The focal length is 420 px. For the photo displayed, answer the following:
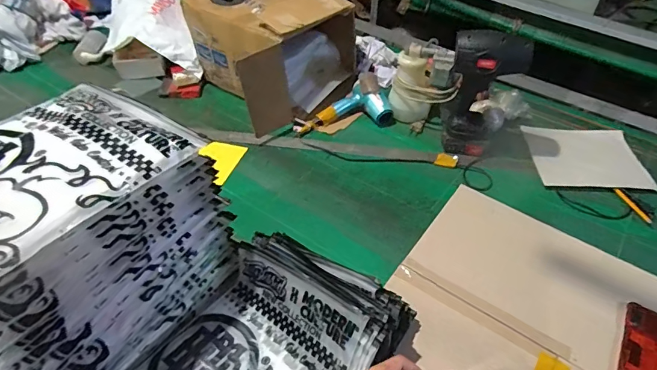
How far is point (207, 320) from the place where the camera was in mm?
676

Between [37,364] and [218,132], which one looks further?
[218,132]

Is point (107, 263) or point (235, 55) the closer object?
point (107, 263)

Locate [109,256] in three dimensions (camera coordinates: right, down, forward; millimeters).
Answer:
(-257, 84, 532)

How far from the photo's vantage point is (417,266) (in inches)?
30.42

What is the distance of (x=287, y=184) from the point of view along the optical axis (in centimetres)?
91.6

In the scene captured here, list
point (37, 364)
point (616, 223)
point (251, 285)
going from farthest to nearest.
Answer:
point (616, 223)
point (251, 285)
point (37, 364)

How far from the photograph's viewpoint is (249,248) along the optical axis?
0.69 meters

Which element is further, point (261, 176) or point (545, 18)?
point (545, 18)

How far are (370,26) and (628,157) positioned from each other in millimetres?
1724

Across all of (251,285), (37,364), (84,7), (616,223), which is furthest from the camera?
(84,7)

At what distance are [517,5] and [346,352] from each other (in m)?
1.68

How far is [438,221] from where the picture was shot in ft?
2.74

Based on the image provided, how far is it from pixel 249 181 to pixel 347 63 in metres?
0.48

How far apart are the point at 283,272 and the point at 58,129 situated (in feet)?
1.15

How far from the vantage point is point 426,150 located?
3.359 ft

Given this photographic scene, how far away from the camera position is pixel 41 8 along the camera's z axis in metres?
1.41

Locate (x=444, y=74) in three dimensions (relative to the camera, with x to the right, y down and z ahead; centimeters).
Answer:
(28.5, -27.0, 98.2)

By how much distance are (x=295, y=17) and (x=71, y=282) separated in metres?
0.73

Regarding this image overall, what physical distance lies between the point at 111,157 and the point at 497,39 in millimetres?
688

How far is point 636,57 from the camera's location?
59.76 inches

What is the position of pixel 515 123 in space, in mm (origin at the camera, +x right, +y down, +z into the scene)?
(482, -157, 1020)

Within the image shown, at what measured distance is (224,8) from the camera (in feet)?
3.56
